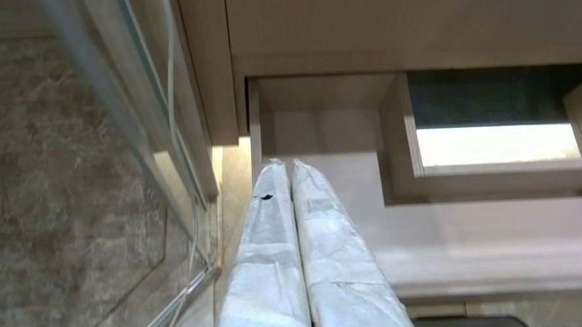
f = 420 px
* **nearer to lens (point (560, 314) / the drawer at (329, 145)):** drawer at (329, 145)
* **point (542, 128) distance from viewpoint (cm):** 95.5
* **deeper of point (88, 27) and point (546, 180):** point (546, 180)
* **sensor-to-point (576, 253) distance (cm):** 81.0
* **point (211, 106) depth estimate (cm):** 76.5
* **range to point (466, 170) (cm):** 72.7
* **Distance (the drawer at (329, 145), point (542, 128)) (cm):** 46.5
